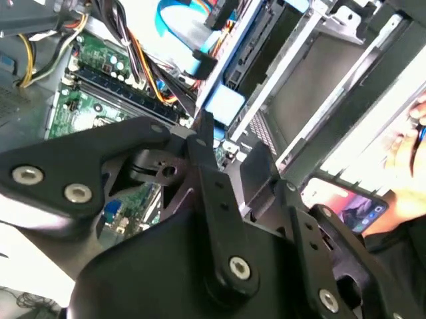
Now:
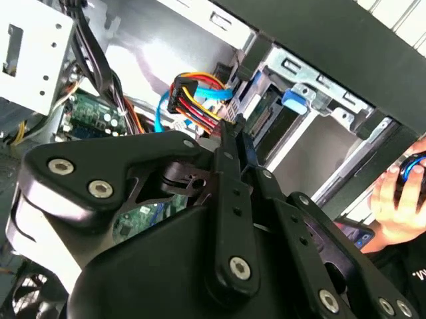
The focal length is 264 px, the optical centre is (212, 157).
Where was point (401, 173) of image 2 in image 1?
[419, 135]
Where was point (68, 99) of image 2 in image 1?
[75, 39]
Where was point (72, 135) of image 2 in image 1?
[78, 74]
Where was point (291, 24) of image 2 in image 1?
out of view
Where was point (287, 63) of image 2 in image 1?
out of view
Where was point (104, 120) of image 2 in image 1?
[111, 63]
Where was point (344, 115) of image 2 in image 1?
[350, 17]
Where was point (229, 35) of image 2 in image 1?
out of view
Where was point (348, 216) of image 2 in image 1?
[360, 185]
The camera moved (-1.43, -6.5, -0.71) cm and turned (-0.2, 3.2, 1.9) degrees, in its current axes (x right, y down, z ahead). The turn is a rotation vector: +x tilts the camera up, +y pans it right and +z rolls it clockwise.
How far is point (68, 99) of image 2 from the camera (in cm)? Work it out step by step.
Match in image 1: (75, 39)
Lens distortion: small
Without the rotation = (75, 39) rotated by (0.2, -3.2, -1.9) degrees = (51, 39)
Parallax in y = 39 - 99 = -60 px
Pixels from centre = 39 - 157 = -118 px
Depth = (focal length · move down - pixels from centre · move ahead) / parallax = (264 · (-6.5) - (-118) · (-0.71)) / (-60) = (-1716 - 83.78) / (-60) = -1799.78 / (-60) = 30.0 cm
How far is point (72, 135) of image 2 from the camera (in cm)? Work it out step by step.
Match in image 1: (78, 74)
Lens distortion: small
Without the rotation = (78, 74) rotated by (0.2, -3.2, -1.9) degrees = (56, 75)
Parallax in y = 75 - 135 = -60 px
Pixels from centre = 75 - 157 = -82 px
Depth = (focal length · move down - pixels from centre · move ahead) / parallax = (264 · (-6.5) - (-82) · (-0.71)) / (-60) = (-1716 - 58.22) / (-60) = -1774.22 / (-60) = 29.6 cm
